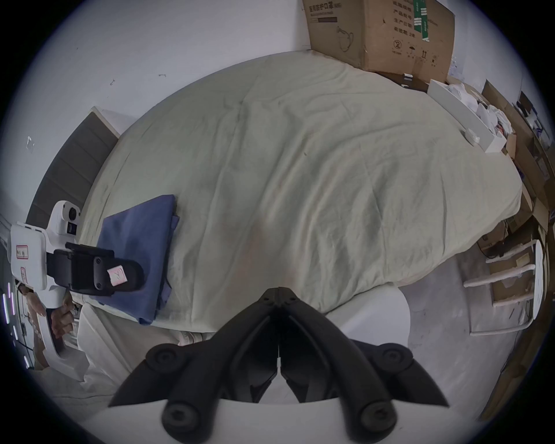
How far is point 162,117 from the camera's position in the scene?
47.5 cm

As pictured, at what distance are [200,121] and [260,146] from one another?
0.787 feet

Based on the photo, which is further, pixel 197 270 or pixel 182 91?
pixel 182 91

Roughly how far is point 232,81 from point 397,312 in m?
0.75

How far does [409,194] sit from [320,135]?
0.511 ft

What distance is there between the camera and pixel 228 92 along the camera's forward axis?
392 mm

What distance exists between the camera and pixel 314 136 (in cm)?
22.9

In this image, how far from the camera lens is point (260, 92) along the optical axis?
0.34 meters

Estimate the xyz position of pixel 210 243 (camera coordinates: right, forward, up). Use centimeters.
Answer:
(-8.2, 19.0, -2.6)

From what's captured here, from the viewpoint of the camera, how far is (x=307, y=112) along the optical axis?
26.0cm

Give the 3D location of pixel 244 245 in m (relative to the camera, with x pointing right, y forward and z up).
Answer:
(-0.037, 0.181, -0.026)

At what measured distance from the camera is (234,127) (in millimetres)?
280

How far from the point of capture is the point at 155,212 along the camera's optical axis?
0.21 m

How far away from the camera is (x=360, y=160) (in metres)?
0.20

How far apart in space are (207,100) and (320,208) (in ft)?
1.72

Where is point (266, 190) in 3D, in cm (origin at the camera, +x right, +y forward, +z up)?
(-1.3, 20.2, 3.9)

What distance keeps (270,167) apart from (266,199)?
0.171 ft

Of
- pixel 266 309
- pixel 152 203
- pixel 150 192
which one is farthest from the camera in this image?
pixel 150 192

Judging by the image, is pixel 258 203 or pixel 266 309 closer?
pixel 266 309

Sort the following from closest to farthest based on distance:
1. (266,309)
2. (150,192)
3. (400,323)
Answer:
(266,309), (400,323), (150,192)

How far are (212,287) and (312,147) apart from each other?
0.746 ft

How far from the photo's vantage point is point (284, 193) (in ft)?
0.64

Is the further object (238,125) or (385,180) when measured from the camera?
(238,125)
